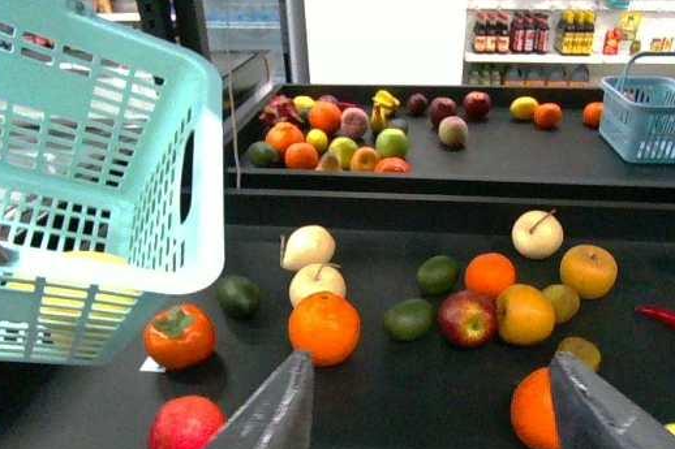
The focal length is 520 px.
nearer the camera? the red apple located at <467, 315> or the lemon located at <524, 104>
Answer: Closer: the red apple
Measured side to side, is the red apple located at <467, 315> larger than 4 cm? True or false?
Answer: true
Tell me the distance from the viewpoint to the orange located at <325, 324>. Measure in cm. Round it.
Answer: The depth is 67 cm.
